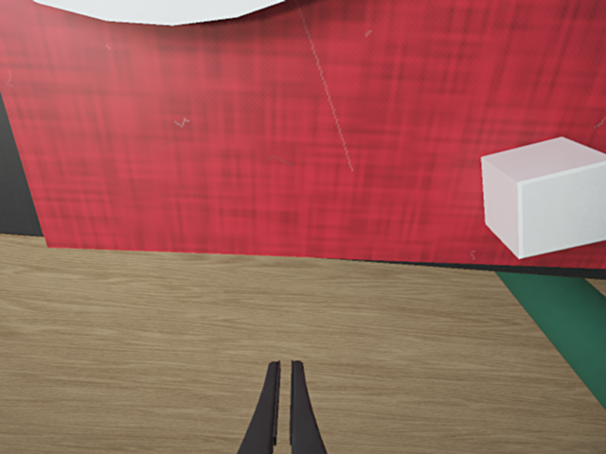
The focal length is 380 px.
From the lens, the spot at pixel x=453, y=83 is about 0.149 metres away.
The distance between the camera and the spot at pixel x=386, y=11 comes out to 0.138 metres.
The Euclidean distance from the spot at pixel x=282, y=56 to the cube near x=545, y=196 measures 0.108 metres.
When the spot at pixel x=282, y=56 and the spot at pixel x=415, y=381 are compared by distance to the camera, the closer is the spot at pixel x=282, y=56.
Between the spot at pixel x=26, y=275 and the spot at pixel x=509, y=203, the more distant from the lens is the spot at pixel x=26, y=275.
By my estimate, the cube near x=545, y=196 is 0.135 metres from the camera.
